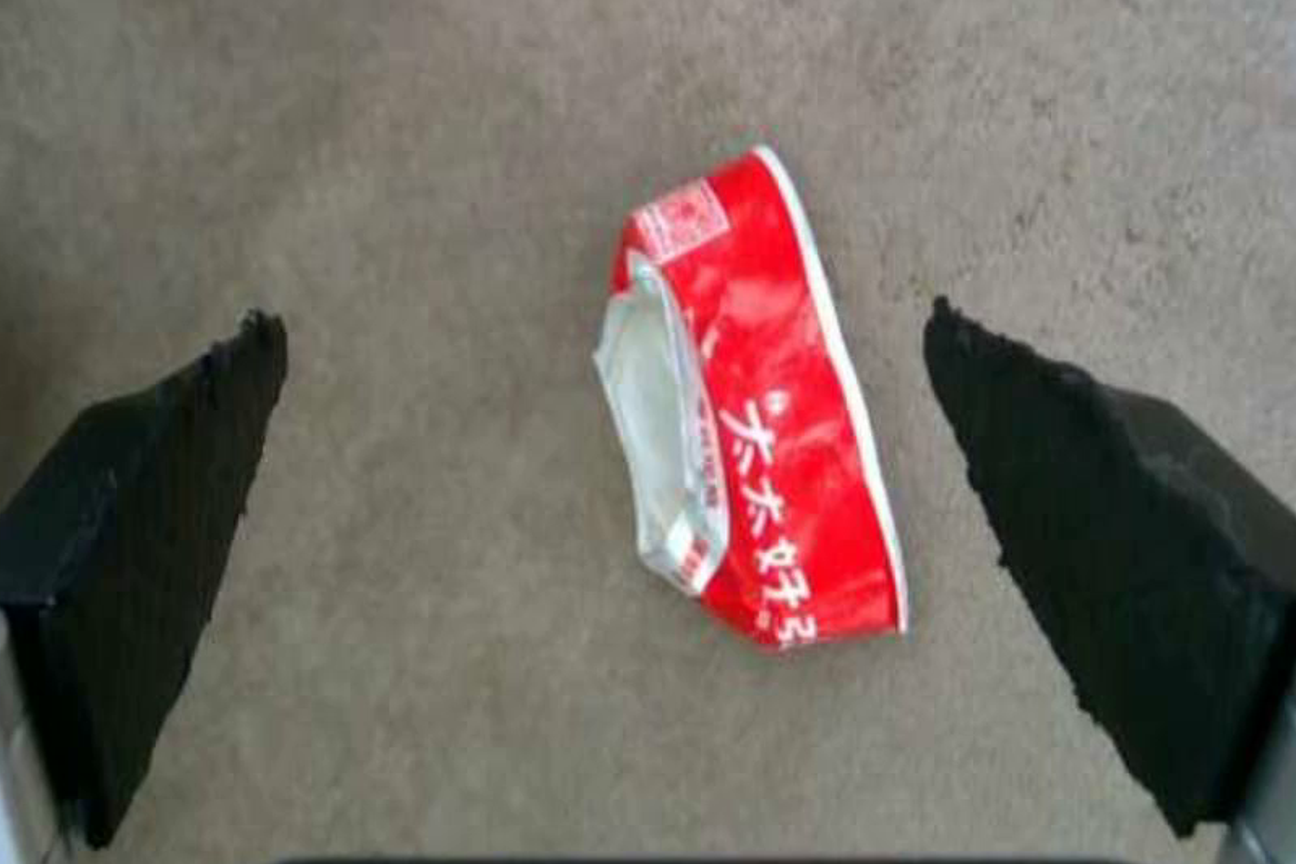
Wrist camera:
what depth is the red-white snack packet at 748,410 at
It's roughly 33.3 centimetres from the lens.
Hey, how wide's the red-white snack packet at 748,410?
10.3 centimetres
